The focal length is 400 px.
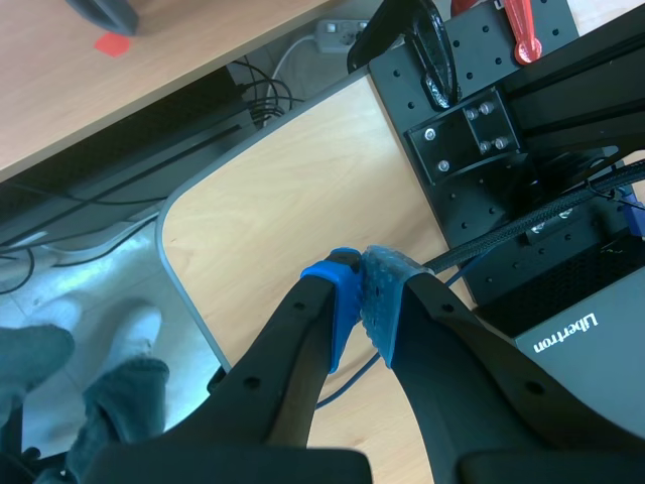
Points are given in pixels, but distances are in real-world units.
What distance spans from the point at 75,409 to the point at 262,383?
132.0cm

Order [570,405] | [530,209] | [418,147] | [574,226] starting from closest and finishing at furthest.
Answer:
[570,405] → [530,209] → [418,147] → [574,226]

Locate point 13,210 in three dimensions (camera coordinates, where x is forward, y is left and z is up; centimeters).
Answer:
(49.7, 39.5, 5.0)

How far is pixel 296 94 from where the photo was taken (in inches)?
39.88

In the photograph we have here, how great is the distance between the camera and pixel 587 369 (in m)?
0.33

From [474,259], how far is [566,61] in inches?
7.52

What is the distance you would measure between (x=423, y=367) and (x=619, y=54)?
0.21 metres

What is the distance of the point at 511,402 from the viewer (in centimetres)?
6.4

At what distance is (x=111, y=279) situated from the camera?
42.04 inches

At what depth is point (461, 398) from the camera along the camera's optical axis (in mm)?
79

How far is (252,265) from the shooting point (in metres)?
0.36

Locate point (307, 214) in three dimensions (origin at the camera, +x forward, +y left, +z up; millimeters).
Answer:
(364, 16, 32)

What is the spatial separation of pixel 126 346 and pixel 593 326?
1064 millimetres

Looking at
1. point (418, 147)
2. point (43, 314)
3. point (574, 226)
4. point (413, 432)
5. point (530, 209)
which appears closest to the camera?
point (530, 209)

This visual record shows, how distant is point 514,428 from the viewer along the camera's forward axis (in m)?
0.06

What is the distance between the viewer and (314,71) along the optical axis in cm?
101.5

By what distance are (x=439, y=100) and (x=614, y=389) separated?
29.1cm

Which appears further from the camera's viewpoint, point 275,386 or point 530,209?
point 530,209

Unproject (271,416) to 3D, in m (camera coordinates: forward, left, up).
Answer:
(0.062, 0.008, -0.026)

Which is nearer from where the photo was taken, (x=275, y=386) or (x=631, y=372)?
(x=275, y=386)

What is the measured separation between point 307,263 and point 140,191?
0.39m

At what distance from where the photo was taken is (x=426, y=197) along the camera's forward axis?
0.38 meters

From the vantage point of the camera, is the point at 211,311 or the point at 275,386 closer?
the point at 275,386
